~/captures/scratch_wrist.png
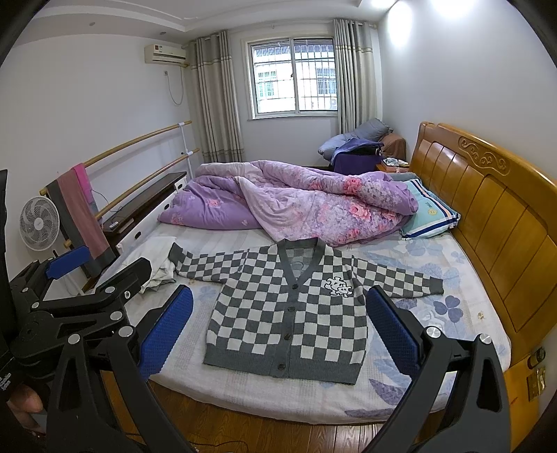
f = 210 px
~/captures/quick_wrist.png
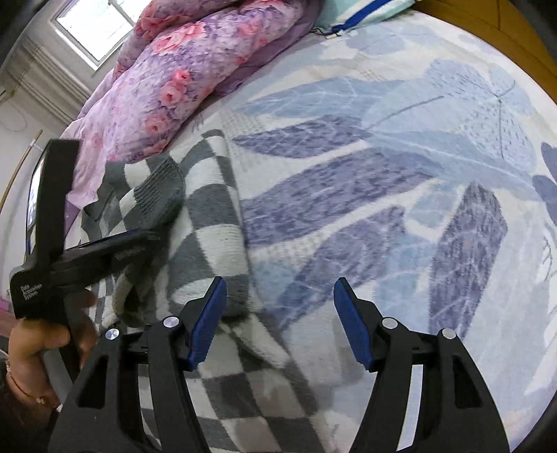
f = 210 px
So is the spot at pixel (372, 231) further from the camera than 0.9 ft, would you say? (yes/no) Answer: no
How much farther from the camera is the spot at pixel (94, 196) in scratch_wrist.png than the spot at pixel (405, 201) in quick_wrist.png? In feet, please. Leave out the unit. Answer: 4.8
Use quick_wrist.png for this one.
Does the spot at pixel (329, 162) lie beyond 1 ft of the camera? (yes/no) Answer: no
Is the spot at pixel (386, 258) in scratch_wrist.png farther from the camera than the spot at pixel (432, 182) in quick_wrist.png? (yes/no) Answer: yes
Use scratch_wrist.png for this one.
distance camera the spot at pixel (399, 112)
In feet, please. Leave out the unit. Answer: 7.0
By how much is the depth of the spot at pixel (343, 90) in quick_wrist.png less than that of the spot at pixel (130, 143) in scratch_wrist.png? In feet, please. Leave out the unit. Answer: 4.9
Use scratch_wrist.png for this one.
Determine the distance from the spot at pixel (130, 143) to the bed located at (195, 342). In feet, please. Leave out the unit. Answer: 6.9
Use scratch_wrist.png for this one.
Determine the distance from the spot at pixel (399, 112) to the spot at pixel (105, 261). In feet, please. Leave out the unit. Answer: 12.0
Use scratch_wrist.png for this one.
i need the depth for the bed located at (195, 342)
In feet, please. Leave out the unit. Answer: 2.2
